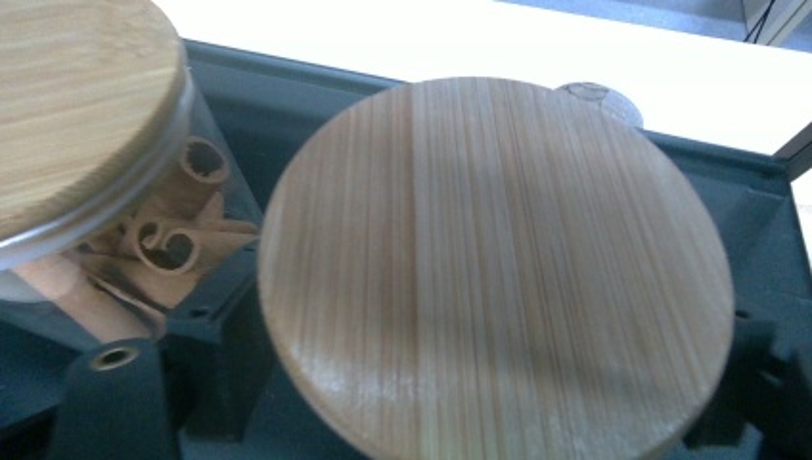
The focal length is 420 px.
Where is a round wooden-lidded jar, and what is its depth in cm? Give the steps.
Position in the image: (493, 269)
Endpoints: (259, 269), (728, 269)
Apparent size = 728 − 259 = 469 px
Actual size ≈ 6.1 cm
Distance = focal length × actual size / apparent size = 420 × 6.1 / 469 = 5.5 cm
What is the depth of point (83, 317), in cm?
10.6
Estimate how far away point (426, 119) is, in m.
0.067
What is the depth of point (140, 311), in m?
0.106
